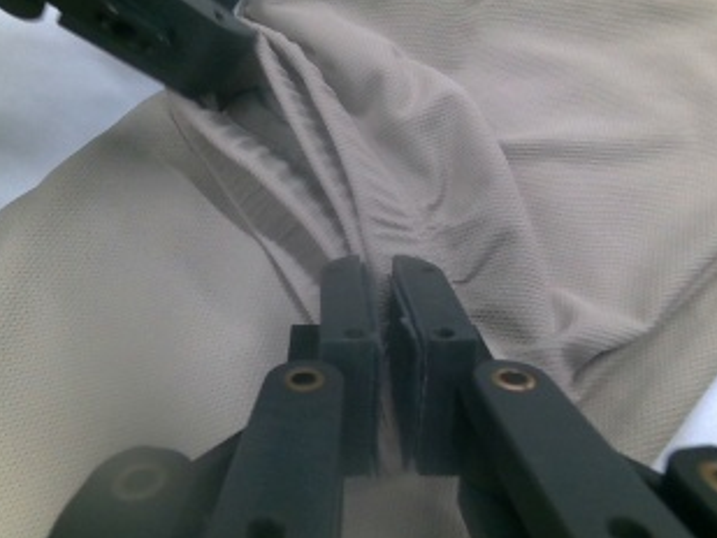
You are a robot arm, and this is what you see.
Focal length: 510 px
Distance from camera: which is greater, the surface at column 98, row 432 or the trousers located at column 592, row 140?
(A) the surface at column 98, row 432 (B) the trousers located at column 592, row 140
(B) the trousers located at column 592, row 140
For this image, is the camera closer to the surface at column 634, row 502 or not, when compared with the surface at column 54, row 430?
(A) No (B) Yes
(B) Yes
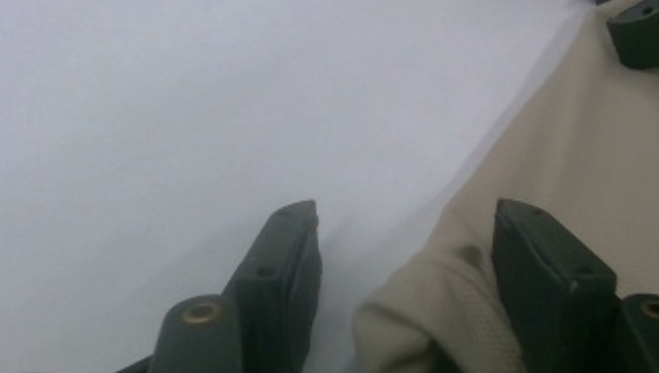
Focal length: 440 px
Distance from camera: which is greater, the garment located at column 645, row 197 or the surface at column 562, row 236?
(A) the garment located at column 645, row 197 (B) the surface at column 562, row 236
(A) the garment located at column 645, row 197
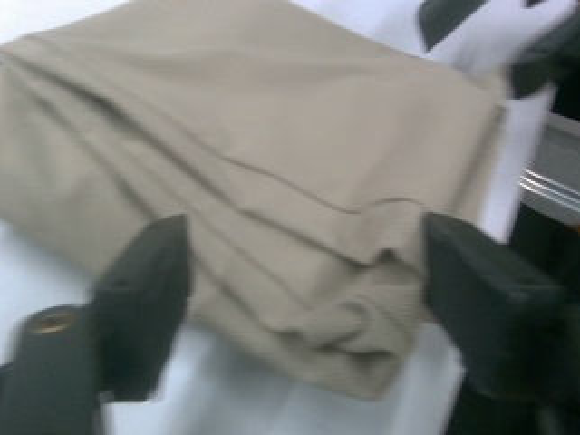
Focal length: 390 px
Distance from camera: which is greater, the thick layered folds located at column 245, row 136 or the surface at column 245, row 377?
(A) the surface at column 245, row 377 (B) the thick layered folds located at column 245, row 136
(B) the thick layered folds located at column 245, row 136
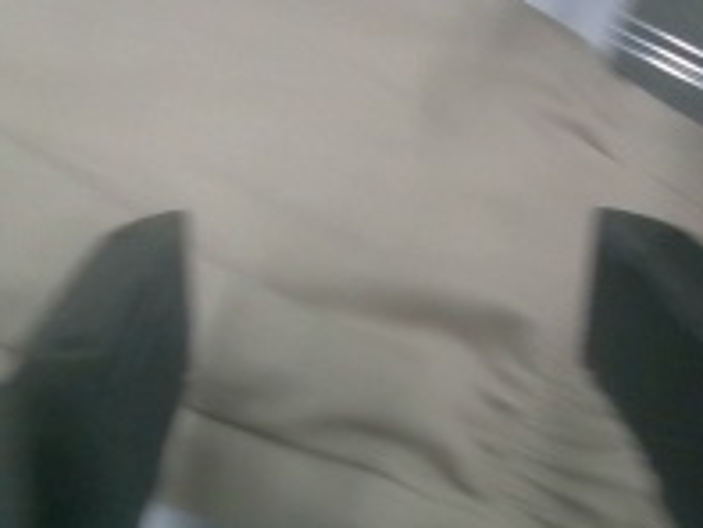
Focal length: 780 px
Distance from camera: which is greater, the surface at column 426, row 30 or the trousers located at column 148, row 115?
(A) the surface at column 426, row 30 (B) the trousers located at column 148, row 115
(A) the surface at column 426, row 30
